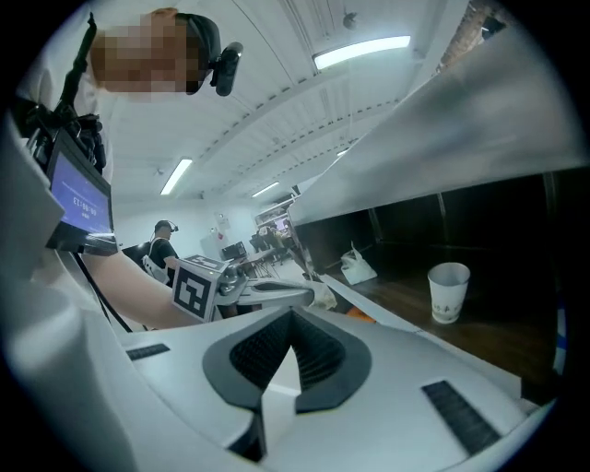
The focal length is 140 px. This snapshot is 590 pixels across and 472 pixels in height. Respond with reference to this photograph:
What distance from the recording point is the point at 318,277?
0.579 metres

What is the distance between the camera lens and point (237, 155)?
2570 mm

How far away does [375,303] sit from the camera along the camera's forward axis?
283 millimetres

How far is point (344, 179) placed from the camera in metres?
0.181

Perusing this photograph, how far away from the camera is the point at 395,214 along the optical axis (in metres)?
0.536

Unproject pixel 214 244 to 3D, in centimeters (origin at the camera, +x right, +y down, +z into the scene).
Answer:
(-207.6, 23.0, 330.5)

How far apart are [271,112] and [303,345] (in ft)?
8.080

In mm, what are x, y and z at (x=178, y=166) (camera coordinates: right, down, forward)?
(-1778, -1065, 1628)

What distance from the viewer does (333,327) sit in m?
0.077

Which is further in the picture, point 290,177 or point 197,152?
point 290,177

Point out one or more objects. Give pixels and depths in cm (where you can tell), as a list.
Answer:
- white bag [359, 269]: 39.9 cm
- paper cup [448, 291]
- person [163, 244]

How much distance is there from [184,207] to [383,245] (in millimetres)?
4244

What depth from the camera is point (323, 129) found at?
99.11 inches

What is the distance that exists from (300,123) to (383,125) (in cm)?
293.5

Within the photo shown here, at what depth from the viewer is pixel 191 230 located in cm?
312.1

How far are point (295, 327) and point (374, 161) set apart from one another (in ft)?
0.565

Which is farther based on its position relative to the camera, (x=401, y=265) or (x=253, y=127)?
(x=253, y=127)

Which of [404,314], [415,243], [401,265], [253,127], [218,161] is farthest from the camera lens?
[218,161]
